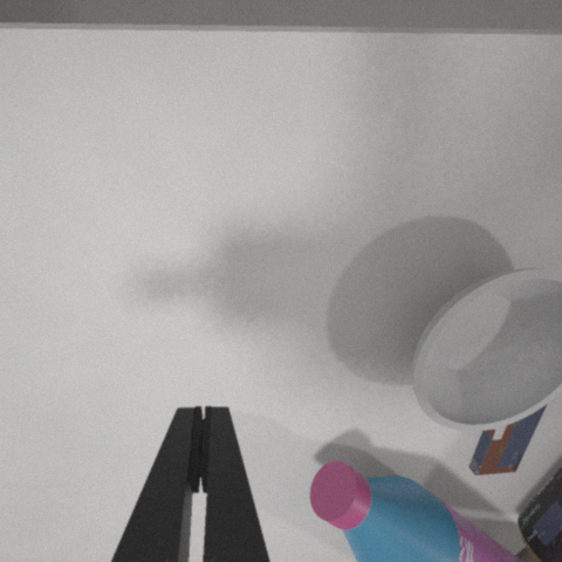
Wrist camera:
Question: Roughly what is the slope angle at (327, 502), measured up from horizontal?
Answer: 90°.

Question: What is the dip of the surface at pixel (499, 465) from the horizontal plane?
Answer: 0°.

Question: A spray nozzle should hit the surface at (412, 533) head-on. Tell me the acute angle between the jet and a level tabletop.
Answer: 44°.

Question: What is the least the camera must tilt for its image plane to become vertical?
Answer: 62°.

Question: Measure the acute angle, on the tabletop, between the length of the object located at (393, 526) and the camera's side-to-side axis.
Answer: 47°.

